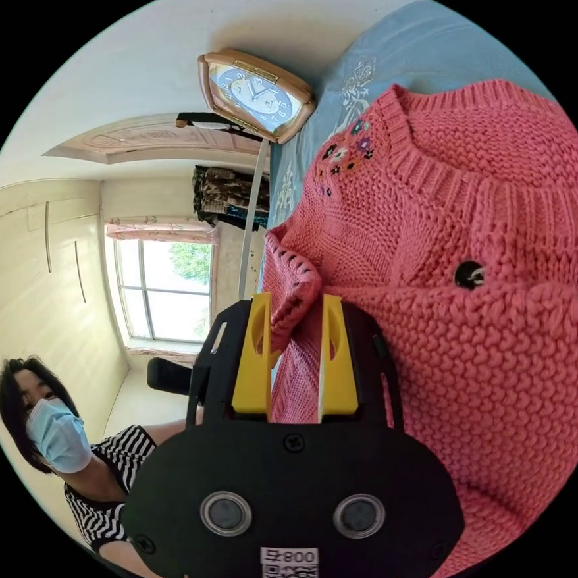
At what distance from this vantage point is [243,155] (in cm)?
154.6

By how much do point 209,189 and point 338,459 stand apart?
2293 mm

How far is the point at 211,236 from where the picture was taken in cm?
271.8

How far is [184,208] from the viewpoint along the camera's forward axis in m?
2.429

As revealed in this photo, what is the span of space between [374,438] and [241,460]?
40 millimetres

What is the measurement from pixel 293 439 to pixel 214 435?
24 millimetres

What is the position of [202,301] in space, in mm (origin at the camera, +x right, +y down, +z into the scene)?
(-1713, 222, 3397)

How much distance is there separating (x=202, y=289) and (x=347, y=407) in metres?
3.641

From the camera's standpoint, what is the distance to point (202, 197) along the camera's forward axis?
1.905 metres

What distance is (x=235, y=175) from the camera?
182.3 centimetres

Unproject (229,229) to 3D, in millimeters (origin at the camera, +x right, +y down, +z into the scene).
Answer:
(-960, -964, 2802)

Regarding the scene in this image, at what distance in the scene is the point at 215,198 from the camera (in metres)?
1.843

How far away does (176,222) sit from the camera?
2.456 m

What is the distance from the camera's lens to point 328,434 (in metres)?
0.043

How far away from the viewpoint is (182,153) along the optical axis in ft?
4.407

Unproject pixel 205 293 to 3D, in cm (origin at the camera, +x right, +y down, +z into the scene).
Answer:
(-162.0, 7.8, 333.5)
